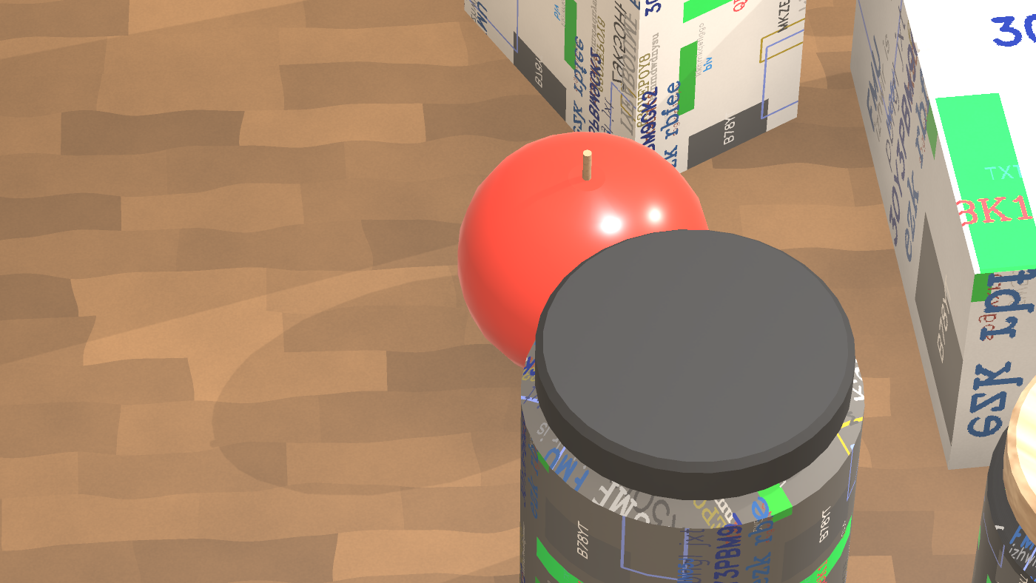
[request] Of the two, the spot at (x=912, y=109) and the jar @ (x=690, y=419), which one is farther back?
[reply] The spot at (x=912, y=109)
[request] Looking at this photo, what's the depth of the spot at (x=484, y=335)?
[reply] Around 116.9 cm
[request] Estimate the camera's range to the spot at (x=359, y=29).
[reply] Around 128.3 cm
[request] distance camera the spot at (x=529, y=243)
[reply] Around 114.0 cm
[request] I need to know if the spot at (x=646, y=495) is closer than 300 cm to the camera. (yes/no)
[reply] Yes
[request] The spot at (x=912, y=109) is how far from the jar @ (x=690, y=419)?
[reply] Around 19.2 cm
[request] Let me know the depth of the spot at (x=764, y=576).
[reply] Around 103.6 cm
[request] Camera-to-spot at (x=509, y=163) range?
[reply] Around 116.2 cm
